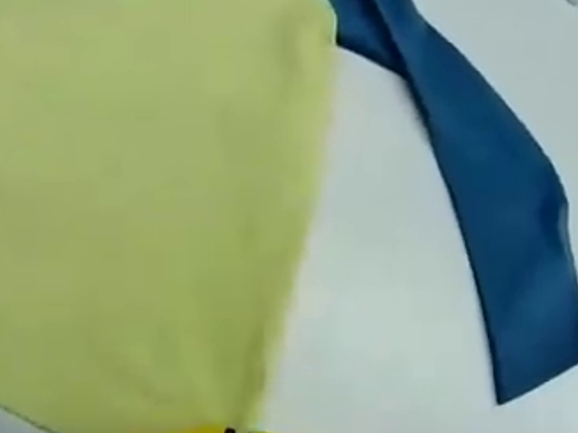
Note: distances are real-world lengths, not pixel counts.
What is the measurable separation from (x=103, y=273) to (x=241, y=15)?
173 mm

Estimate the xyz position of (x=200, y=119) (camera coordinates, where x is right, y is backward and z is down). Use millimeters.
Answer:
(-39, -165, -45)

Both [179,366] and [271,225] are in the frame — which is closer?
[179,366]

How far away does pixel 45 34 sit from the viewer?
0.576ft

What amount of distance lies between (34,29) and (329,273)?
0.230 metres

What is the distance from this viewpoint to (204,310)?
0.130 meters

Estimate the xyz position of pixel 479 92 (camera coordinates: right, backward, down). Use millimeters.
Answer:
(131, -221, -86)

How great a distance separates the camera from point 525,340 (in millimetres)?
153

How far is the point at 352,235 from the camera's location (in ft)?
0.517

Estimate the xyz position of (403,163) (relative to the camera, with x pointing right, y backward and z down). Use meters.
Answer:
(0.059, -0.183, -0.028)

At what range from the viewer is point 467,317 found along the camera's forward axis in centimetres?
15.3

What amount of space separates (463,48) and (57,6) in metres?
0.299

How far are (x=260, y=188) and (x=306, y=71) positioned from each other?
75 mm

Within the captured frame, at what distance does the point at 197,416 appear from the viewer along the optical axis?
0.371ft

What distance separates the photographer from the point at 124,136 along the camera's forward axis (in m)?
0.153

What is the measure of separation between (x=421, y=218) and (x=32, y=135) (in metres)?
0.189

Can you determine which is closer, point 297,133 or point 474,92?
point 297,133

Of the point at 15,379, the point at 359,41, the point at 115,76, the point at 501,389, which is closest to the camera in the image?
the point at 15,379

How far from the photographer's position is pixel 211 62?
0.183 meters

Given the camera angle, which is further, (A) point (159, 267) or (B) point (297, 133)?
(B) point (297, 133)

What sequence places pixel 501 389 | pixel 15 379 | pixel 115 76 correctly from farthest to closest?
1. pixel 115 76
2. pixel 501 389
3. pixel 15 379

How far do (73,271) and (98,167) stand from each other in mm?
47

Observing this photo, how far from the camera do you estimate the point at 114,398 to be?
10.8 centimetres
